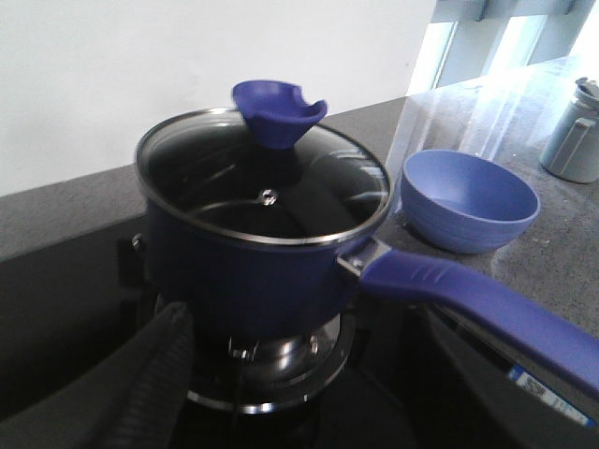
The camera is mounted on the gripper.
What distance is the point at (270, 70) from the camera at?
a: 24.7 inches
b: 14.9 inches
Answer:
a: 24.7 inches
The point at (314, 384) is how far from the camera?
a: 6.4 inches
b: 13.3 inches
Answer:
b: 13.3 inches
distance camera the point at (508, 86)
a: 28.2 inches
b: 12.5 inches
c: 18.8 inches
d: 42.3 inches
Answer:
d: 42.3 inches
